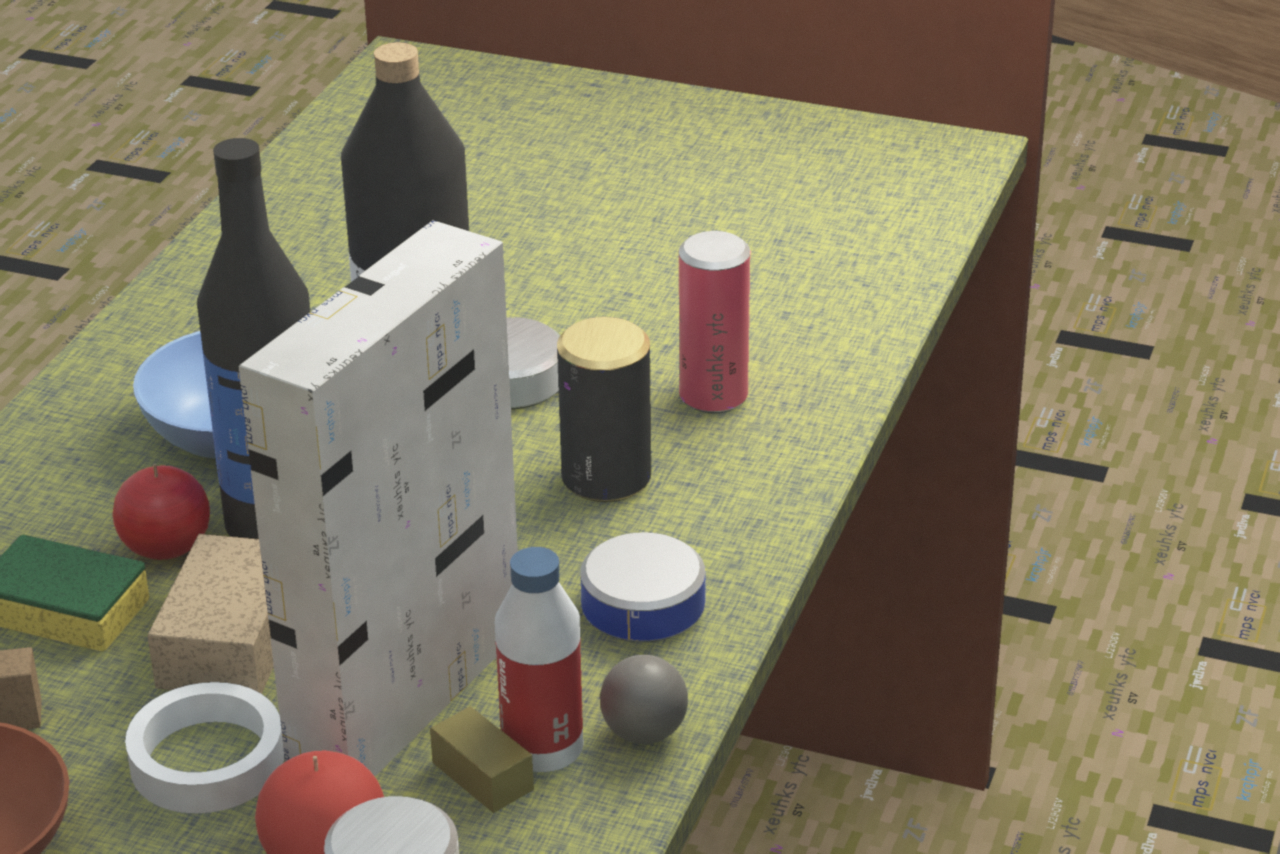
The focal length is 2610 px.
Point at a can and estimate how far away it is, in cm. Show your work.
Location: (714, 321)
Edges: (714, 231), (714, 413)
Size in pixels = 413 - 231 = 182 px
Physical size ≈ 14.1 cm
Depth = focal length · physical size / size in pixels = 2610 · 14.1 / 182 = 202.2 cm
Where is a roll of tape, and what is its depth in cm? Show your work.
Location: (211, 783)
Edges: (129, 760), (281, 735)
Size in pixels = √((281 - 129)² + (760 - 735)²) = 154 px
Physical size ≈ 9.5 cm
Depth = focal length · physical size / size in pixels = 2610 · 9.5 / 154 = 161.0 cm
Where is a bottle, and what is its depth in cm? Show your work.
Location: (540, 662)
Edges: (497, 661), (580, 657)
Size in pixels = √((580 - 497)² + (661 - 657)²) = 83 px
Physical size ≈ 5.1 cm
Depth = focal length · physical size / size in pixels = 2610 · 5.1 / 83 = 160.4 cm
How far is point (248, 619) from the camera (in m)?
1.714
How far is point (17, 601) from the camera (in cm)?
176.1
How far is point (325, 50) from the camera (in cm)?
427.2
